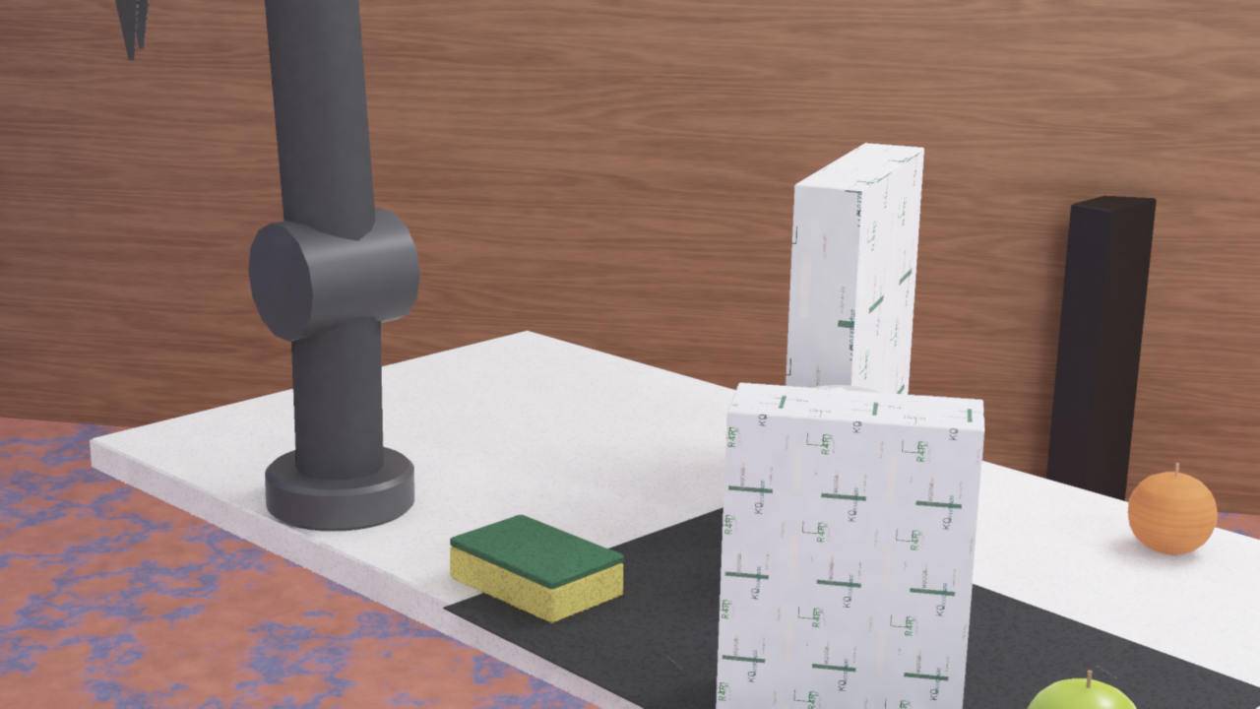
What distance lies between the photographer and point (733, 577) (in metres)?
1.06

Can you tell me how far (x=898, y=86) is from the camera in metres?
3.73

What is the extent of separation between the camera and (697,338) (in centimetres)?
396.2

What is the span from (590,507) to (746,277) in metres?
2.50

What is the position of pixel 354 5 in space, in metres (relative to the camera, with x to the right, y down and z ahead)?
(-0.208, -0.264, 1.321)

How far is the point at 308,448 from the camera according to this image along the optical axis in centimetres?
138.3

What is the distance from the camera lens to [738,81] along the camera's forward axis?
3.79 meters

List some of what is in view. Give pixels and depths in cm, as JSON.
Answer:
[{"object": "box", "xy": [847, 548], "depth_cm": 103.8}]

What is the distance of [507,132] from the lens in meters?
3.91

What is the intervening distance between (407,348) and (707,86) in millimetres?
941

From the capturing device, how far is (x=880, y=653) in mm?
1052

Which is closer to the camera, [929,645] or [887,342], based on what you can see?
[929,645]

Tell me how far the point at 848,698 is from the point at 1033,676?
0.16m

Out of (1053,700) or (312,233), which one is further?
(312,233)

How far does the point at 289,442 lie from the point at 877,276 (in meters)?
0.56

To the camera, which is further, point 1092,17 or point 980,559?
point 1092,17

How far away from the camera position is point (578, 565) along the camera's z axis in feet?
4.05

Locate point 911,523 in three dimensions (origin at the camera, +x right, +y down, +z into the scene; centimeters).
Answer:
(16.5, 9.9, 102.6)
